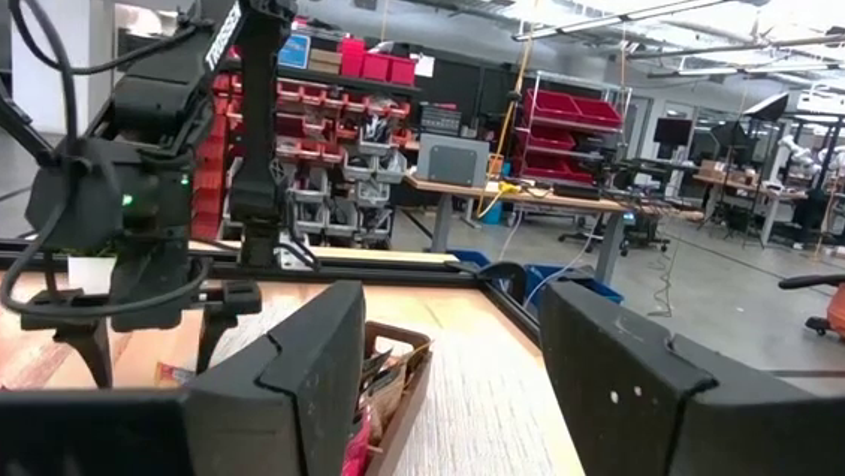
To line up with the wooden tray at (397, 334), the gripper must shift left.
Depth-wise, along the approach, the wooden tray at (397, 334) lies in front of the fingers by 33.1 cm.
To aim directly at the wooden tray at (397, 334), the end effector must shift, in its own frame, down.
